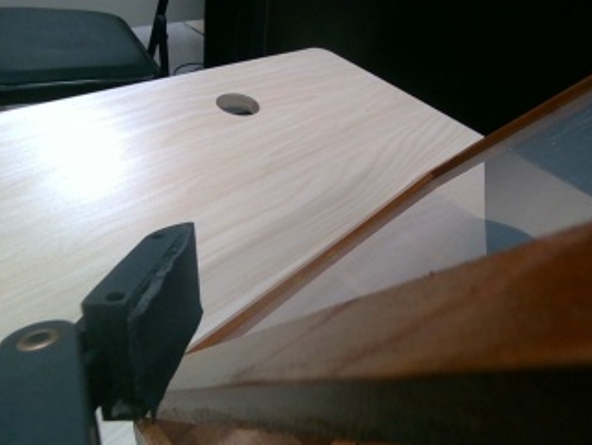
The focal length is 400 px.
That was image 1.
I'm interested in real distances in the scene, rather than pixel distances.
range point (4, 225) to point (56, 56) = 79.7cm
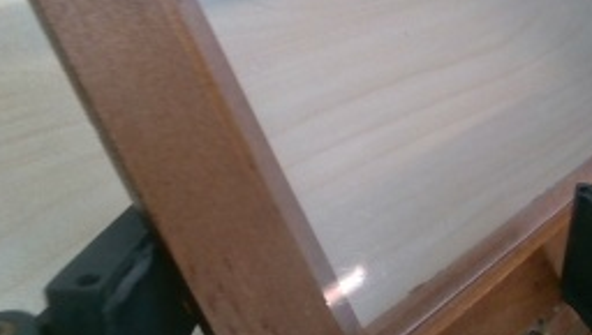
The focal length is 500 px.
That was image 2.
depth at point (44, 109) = 15.2cm
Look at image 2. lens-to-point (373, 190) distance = 16.7cm
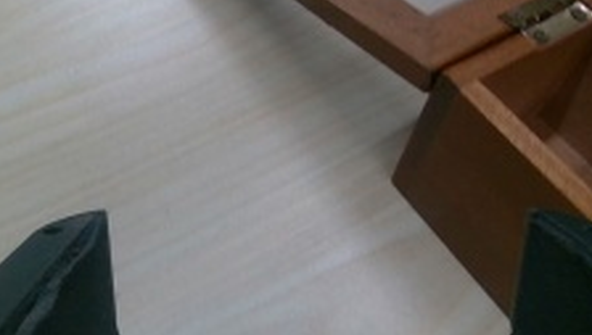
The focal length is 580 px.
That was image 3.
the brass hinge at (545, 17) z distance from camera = 17.1cm
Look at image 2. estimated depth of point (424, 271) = 15.5cm
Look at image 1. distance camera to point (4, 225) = 27.4cm
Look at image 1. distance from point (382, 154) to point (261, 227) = 18.8cm
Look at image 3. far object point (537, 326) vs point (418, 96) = point (418, 96)
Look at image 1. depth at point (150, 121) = 39.9cm
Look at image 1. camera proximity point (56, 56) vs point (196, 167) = point (196, 167)
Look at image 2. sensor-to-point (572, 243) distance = 8.9cm
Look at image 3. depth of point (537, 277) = 9.3cm
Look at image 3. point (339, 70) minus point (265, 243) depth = 4.4cm
